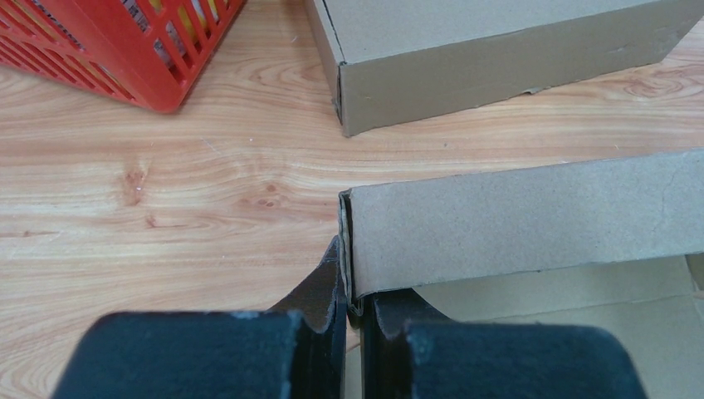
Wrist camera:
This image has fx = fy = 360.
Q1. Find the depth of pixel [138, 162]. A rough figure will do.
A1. Approximately 10 inches.

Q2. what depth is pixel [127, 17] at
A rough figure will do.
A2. Approximately 7 inches.

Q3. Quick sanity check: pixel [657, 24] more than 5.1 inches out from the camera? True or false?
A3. True.

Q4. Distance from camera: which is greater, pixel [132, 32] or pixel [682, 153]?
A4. Pixel [132, 32].

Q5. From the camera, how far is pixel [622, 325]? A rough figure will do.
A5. Approximately 8 inches.

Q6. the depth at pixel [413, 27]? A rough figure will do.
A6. Approximately 8 inches.

